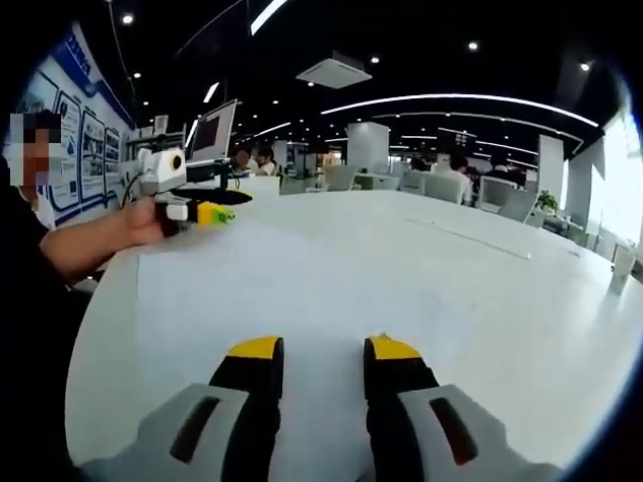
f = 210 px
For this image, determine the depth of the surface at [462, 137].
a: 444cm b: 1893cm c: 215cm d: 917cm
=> c: 215cm
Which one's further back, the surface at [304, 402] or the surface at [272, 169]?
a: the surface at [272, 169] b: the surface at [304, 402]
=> a: the surface at [272, 169]
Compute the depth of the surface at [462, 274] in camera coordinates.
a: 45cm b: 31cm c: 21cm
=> c: 21cm
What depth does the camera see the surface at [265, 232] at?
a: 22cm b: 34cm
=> b: 34cm
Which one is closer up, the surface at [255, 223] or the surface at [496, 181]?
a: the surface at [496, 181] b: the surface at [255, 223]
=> b: the surface at [255, 223]
